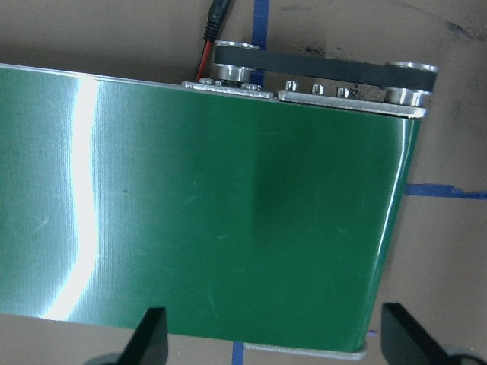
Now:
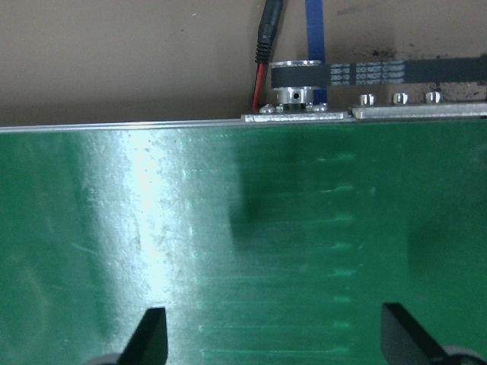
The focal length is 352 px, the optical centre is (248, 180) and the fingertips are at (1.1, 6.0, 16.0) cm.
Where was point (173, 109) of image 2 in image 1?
[121, 68]
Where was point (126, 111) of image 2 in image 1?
[74, 62]
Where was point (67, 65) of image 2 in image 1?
[19, 8]
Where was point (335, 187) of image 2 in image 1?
[258, 156]
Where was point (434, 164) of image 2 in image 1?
[337, 147]
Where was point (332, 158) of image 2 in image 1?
[256, 130]
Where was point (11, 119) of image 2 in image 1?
out of view
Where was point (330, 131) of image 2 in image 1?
[257, 107]
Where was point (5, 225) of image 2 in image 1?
out of view
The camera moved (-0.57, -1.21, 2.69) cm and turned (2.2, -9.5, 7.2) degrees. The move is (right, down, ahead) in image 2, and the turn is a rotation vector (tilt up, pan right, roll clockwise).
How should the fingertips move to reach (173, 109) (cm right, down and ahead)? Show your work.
Same point in image 1: (121, 68)
Lens distortion: small
Corrected for the turn = (121, 68) rotated by (-2.2, 9.5, -7.2) degrees = (173, 100)
Disparity in y = 100 - 109 = -9 px, too small to triangulate
Depth: about 23.5 cm
Right of the camera = (x - centre x) * depth / focal length = (173 - 248) * 23.5 / 352 = -5.0 cm
Down from the camera = (y - centre y) * depth / focal length = (109 - 180) * 23.5 / 352 = -4.7 cm
Offset = (right, down, depth) - fingertips = (-5.0, -4.7, 23.5) - (1.1, 6.0, 16.0) = (-6.1, -10.7, 7.5) cm
If I closed now, would that point be between the fingertips? no
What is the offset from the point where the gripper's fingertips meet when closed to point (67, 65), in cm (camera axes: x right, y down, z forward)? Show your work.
Same point in image 1: (19, 8)
Lens distortion: small, but the point shifts too little to triangulate reliably
Depth: about 23.6 cm
Right of the camera = (x - centre x) * depth / focal length = (67 - 248) * 23.6 / 352 = -12.1 cm
Down from the camera = (y - centre y) * depth / focal length = (65 - 180) * 23.6 / 352 = -7.7 cm
Offset = (right, down, depth) - fingertips = (-12.1, -7.7, 23.6) - (1.1, 6.0, 16.0) = (-13.2, -13.7, 7.6) cm
If I closed now, would that point be between the fingertips? no
